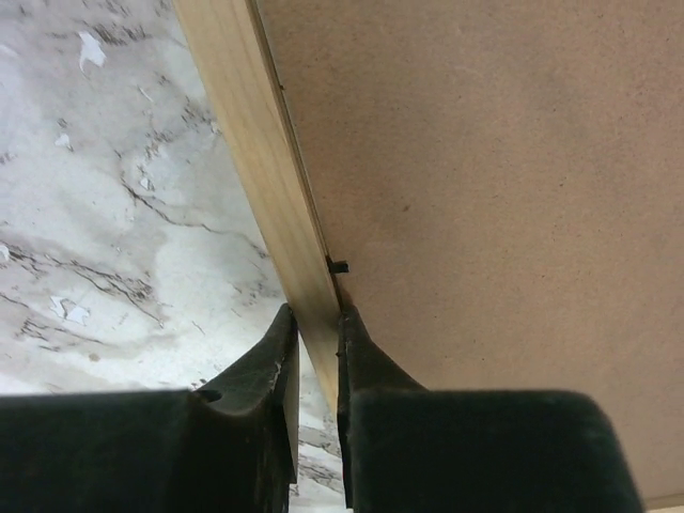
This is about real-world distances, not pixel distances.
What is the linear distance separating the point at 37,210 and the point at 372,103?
11.0 cm

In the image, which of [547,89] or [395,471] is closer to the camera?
[395,471]

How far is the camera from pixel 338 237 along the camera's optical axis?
14.1cm

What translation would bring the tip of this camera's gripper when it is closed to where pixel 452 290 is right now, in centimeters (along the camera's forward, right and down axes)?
(0.8, 4.6, -0.8)

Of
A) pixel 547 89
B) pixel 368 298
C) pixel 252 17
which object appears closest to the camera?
pixel 252 17

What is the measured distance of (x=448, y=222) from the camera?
0.460 feet

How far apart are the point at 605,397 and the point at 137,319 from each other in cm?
21.4

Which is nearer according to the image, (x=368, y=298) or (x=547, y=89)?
(x=547, y=89)

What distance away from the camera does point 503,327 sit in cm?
16.9

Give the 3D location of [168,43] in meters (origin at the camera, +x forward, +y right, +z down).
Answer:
(0.107, -0.046, -0.056)

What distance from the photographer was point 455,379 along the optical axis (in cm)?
18.5

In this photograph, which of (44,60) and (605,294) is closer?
(44,60)

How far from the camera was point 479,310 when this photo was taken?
0.163 metres

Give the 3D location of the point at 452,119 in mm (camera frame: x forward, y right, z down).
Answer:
(121, 31, -41)

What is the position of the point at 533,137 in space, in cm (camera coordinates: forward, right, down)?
(12.5, 5.7, -3.7)

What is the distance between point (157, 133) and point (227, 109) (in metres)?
0.029

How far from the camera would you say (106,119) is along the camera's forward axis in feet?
0.384

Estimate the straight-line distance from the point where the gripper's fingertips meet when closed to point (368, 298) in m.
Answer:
0.017

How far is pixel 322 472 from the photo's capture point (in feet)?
0.767

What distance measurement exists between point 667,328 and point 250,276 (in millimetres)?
174

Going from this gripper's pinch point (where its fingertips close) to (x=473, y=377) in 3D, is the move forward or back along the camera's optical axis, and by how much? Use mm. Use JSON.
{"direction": "forward", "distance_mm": 36}

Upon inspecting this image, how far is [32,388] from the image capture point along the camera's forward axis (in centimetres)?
18.0

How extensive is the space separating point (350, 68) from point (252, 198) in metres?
0.044

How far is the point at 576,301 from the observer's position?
164 mm

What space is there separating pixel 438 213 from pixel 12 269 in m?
0.148

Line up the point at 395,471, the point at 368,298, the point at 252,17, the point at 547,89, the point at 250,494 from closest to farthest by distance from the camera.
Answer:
1. the point at 395,471
2. the point at 250,494
3. the point at 252,17
4. the point at 547,89
5. the point at 368,298

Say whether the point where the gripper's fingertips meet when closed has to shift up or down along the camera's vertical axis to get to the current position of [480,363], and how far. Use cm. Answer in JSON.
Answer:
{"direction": "down", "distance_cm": 2.6}
